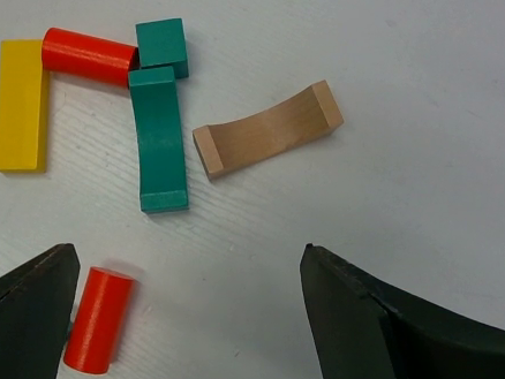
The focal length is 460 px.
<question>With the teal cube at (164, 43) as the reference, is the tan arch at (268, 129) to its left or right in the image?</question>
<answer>right</answer>
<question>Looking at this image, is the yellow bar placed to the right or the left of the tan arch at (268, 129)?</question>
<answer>left</answer>
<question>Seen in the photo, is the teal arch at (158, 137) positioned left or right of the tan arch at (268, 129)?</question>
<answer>left</answer>
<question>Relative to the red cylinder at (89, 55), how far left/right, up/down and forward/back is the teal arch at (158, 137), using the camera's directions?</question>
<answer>right 3.7 cm / down 4.3 cm / forward 0.4 cm</answer>
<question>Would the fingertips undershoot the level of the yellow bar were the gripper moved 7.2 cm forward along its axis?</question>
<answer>yep</answer>
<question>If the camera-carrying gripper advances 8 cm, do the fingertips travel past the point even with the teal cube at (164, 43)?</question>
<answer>nope</answer>
